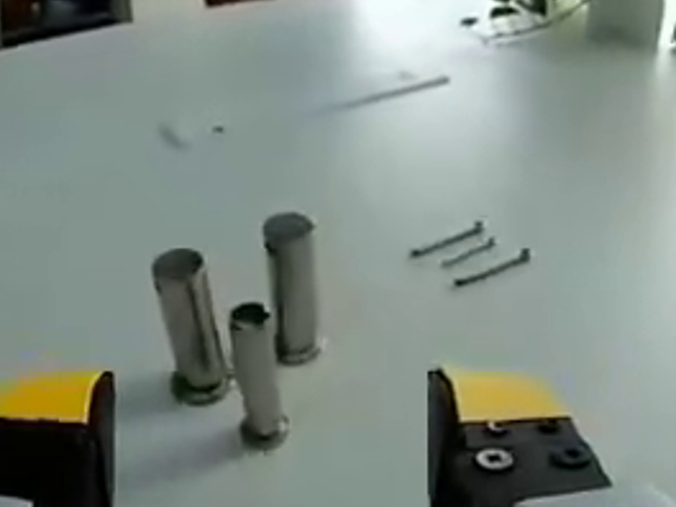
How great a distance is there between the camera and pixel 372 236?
0.317 meters

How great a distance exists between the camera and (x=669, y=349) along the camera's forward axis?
22.8cm

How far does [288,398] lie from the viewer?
221 millimetres

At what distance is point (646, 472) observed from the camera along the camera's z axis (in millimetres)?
178

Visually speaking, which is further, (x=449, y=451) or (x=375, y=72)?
(x=375, y=72)

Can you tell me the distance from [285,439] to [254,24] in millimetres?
762

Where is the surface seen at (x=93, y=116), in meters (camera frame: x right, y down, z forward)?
(-0.242, -0.131, 0.487)

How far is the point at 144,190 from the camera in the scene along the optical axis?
364 millimetres

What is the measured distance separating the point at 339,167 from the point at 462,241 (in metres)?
0.120

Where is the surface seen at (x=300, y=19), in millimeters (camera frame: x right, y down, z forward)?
(-55, -382, 830)

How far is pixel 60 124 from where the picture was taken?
469 mm

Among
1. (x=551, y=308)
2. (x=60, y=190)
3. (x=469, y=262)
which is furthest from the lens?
(x=60, y=190)

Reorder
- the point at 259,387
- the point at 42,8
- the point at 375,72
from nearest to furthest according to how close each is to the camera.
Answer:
1. the point at 259,387
2. the point at 375,72
3. the point at 42,8

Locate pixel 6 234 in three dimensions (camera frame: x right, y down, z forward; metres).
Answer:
(-0.216, -0.004, 0.310)

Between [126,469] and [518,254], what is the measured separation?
0.740ft

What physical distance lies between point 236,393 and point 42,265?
6.03 inches

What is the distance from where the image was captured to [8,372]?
21.7 cm

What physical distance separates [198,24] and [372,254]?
69.8cm

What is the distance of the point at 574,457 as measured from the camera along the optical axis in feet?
0.271

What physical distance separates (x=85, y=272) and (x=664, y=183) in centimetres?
40.0

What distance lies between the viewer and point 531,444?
87mm

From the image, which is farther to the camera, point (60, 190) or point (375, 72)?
point (375, 72)

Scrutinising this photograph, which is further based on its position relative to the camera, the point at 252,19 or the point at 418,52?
the point at 252,19
